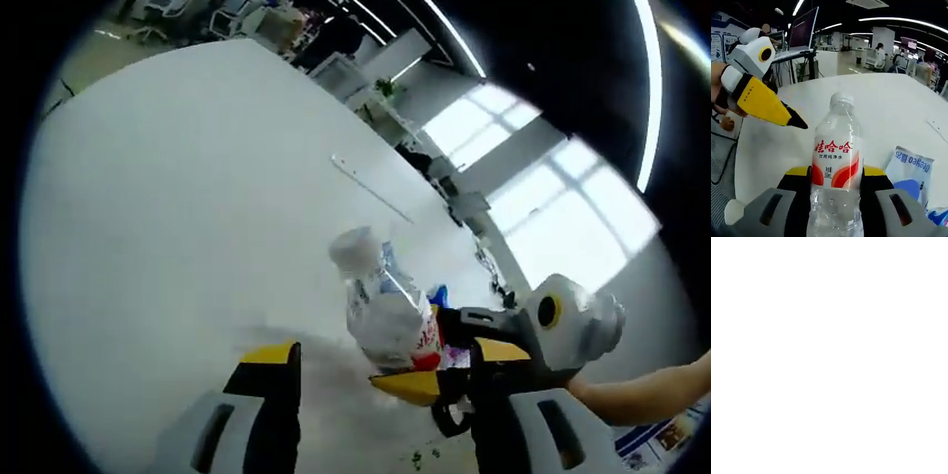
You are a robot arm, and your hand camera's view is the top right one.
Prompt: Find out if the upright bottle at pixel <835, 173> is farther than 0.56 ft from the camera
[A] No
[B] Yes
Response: A

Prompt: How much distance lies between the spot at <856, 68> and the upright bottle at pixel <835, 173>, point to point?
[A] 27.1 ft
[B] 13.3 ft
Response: B

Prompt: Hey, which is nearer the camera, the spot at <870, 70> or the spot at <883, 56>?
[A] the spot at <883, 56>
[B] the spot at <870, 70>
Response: A

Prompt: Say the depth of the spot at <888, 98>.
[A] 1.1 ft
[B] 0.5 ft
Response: A

